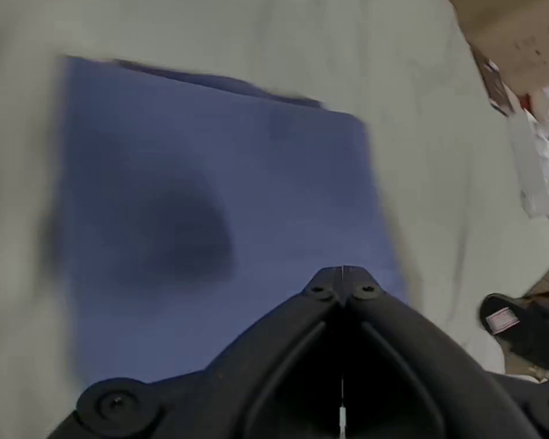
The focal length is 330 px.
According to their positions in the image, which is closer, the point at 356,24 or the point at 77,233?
the point at 77,233

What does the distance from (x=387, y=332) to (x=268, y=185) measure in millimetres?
156

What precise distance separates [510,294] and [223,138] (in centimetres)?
56.2

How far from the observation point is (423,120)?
37.9 centimetres

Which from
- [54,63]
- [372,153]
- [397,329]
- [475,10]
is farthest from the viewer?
[475,10]

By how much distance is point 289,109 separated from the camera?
0.237m

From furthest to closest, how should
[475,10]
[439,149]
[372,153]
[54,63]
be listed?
[475,10], [439,149], [372,153], [54,63]

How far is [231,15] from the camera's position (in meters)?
0.224

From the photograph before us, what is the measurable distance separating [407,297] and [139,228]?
0.245 m

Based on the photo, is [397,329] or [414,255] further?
[414,255]

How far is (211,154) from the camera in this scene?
0.199m

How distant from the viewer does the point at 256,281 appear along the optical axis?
206mm

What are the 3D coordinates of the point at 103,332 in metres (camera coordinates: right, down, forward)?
(-0.086, 0.060, 0.152)

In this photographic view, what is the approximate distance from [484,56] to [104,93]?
2.936 ft

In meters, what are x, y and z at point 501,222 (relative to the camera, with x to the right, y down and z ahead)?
(0.405, 0.026, 0.508)

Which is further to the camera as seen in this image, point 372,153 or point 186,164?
point 372,153

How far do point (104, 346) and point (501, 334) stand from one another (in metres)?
0.279

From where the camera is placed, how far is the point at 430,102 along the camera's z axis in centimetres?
40.2

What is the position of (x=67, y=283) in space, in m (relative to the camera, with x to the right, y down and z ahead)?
(-0.102, 0.037, 0.146)

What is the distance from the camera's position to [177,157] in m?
0.187

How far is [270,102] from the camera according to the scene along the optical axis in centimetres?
22.9

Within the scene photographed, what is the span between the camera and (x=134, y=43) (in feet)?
0.590

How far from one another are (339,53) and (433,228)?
22.4cm
